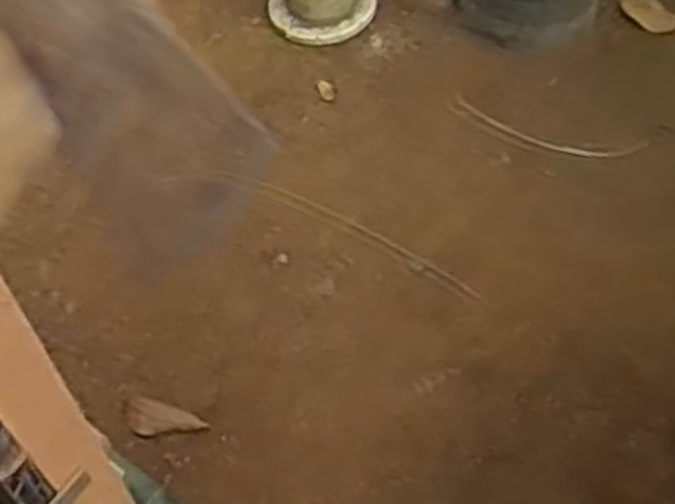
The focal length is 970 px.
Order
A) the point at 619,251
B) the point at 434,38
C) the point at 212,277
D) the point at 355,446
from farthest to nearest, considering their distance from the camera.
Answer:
the point at 434,38 > the point at 619,251 > the point at 212,277 > the point at 355,446

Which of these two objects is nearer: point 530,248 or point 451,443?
point 451,443

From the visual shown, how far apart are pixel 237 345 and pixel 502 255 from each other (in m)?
0.441

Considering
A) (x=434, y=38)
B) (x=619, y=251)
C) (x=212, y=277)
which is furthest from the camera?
(x=434, y=38)

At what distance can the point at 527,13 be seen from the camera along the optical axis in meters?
1.867

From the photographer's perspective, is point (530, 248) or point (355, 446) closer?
point (355, 446)

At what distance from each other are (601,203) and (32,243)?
3.205 feet

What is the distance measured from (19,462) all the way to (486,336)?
0.920m

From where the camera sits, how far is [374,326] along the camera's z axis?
58.44 inches

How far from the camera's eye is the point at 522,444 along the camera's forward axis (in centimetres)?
138.9

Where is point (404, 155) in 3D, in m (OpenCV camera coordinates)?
(0.116, -0.170, 1.704)

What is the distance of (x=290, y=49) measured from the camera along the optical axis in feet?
6.054

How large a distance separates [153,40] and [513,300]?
1330mm

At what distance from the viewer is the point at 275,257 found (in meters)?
1.519

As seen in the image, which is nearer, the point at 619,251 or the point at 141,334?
the point at 141,334

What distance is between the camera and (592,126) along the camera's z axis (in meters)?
1.845

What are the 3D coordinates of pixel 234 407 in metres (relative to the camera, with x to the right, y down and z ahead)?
(-0.144, 0.216, 1.344)

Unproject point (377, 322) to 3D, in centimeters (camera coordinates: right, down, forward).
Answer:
(6.0, 10.7, 149.2)

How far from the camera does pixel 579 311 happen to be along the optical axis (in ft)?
4.936

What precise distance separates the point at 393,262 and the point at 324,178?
0.749 feet

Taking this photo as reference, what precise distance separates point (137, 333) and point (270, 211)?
30.8cm

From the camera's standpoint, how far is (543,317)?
1.495 metres

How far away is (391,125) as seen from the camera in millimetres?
1746
